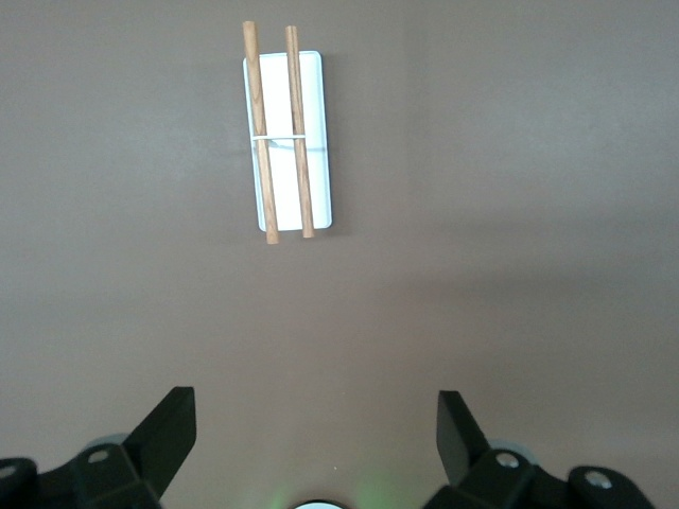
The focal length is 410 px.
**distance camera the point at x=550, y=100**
56.3 cm or so.

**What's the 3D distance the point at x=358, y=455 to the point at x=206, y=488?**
Approximately 26.3 cm.

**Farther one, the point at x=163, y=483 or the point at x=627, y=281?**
the point at x=627, y=281

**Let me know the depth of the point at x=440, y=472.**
Around 66.9 cm.

